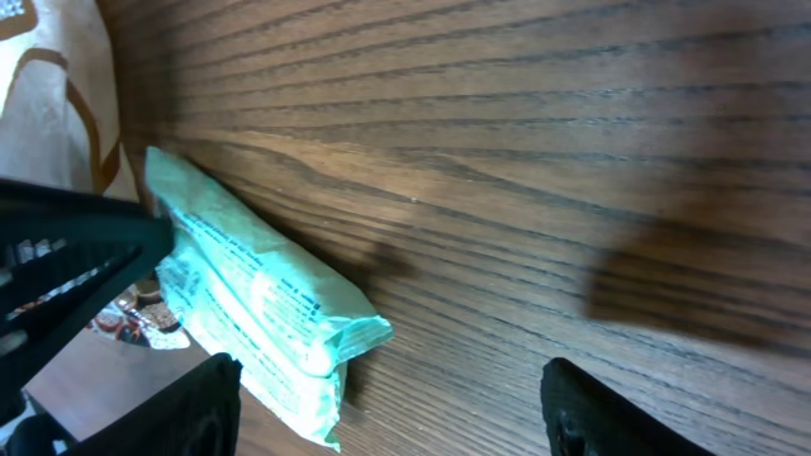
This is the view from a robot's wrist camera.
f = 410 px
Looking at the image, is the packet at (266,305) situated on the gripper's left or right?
left
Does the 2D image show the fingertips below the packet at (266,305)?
yes
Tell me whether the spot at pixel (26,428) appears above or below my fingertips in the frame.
below
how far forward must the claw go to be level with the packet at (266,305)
1.6 inches
